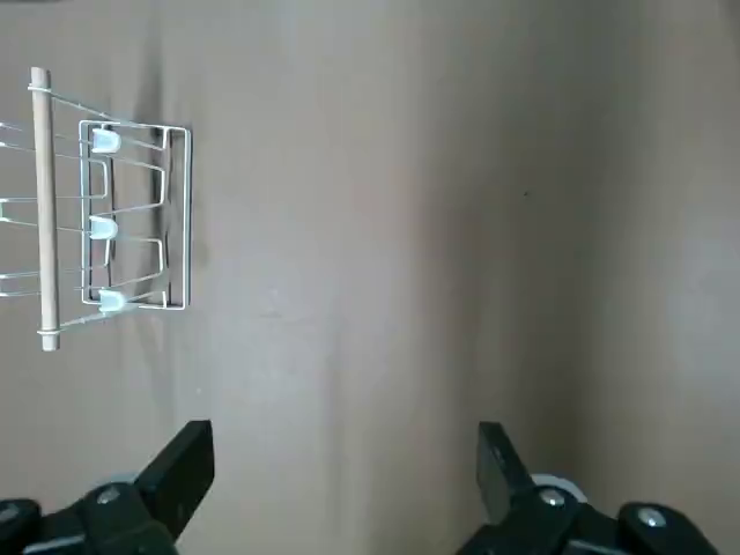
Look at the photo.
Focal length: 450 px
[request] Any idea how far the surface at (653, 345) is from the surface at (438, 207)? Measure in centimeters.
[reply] 35.0 centimeters
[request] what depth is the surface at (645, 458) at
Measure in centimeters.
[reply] 62.9 centimeters
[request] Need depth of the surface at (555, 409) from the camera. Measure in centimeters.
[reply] 61.6 centimeters
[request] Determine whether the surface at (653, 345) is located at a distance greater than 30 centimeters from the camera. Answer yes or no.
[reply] Yes
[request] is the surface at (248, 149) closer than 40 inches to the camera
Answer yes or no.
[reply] Yes
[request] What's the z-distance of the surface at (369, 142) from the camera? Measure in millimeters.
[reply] 560 millimeters
